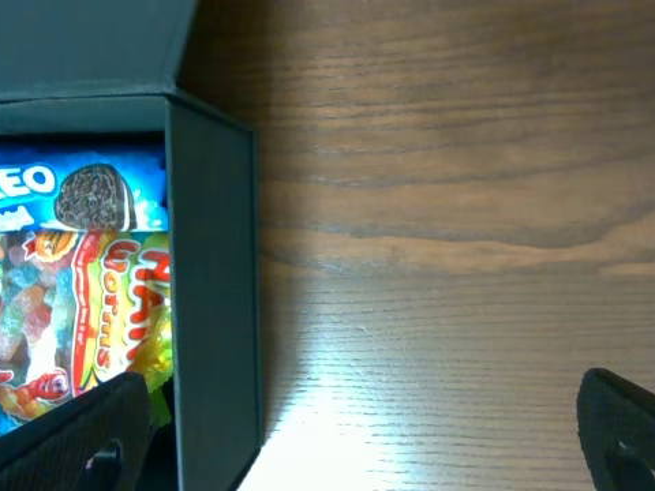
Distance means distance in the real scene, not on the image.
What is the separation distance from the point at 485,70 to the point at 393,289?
0.120 m

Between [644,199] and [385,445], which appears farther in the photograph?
[385,445]

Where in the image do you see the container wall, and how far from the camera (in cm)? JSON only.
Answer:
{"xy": [216, 285], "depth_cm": 19.9}

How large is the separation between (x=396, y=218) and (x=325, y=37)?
0.330 feet

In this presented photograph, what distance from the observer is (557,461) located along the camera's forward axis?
0.222 m

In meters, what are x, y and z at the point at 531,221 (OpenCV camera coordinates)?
(0.102, -0.012, 0.214)

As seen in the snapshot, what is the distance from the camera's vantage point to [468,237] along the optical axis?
0.726 feet

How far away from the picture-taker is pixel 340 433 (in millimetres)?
245

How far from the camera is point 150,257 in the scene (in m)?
0.227

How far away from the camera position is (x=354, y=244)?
23.4 cm

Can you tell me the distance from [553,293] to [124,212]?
8.31 inches

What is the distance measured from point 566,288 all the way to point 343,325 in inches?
4.57

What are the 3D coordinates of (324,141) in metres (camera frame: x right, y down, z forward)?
(-0.001, -0.055, 0.233)

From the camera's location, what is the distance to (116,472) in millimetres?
86

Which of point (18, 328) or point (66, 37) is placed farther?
point (18, 328)

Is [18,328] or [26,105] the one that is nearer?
[26,105]

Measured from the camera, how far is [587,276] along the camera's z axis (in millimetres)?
211

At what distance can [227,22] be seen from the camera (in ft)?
0.780
